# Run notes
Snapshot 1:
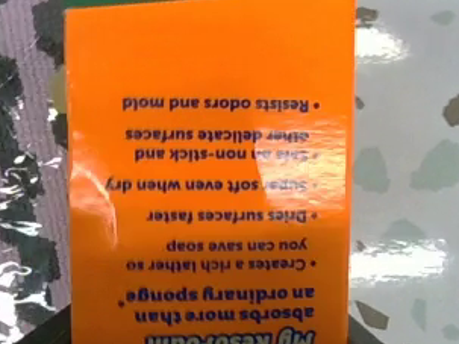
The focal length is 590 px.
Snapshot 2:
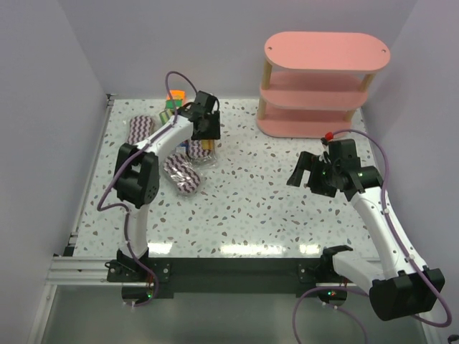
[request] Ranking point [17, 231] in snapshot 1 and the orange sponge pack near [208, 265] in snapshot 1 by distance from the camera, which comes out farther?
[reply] Point [17, 231] in snapshot 1
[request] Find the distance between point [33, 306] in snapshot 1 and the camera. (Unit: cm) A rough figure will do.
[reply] 17 cm
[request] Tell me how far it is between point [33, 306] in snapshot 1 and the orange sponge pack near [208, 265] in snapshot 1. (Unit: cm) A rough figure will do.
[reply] 9 cm
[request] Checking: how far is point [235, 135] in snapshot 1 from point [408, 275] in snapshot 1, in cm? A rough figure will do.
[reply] 17 cm
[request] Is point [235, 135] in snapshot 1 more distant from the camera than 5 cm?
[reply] Yes
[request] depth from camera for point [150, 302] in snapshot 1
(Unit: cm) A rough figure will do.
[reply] 10 cm
